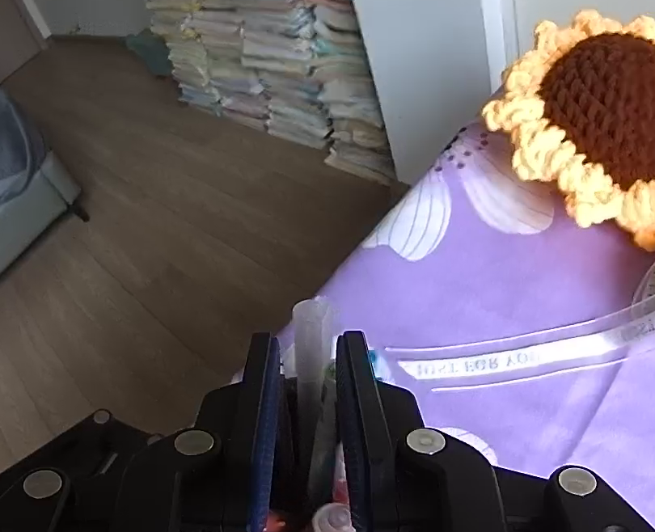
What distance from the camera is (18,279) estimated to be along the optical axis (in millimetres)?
1257

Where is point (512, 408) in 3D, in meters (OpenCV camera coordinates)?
(0.096, 0.076, 0.241)

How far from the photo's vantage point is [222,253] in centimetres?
112.4

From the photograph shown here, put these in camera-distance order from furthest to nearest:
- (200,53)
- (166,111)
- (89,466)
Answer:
(166,111) → (200,53) → (89,466)

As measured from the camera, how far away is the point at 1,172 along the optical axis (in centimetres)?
107.7

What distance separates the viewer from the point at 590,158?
0.913ft

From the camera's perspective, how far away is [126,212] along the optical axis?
1.33m

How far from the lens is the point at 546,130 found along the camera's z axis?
0.29 m

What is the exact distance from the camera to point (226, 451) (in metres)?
0.08

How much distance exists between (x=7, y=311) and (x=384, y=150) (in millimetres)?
1089

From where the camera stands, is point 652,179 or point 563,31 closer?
point 652,179

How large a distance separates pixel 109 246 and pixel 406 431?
1.31 m

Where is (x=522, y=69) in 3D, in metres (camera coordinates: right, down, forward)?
(0.147, -0.143, 0.331)

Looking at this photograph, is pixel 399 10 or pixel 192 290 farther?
pixel 192 290

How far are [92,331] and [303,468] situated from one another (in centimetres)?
108.9

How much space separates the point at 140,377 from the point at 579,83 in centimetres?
93.8

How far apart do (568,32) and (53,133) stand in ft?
6.81

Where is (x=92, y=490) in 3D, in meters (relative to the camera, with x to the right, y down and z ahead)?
(-0.038, 0.038, 0.070)

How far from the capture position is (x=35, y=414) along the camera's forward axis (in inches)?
37.23

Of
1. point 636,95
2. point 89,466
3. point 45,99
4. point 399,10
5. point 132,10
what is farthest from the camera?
point 45,99

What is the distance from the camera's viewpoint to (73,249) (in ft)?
4.20

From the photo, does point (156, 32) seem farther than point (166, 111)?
No

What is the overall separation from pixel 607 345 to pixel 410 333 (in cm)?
11.5
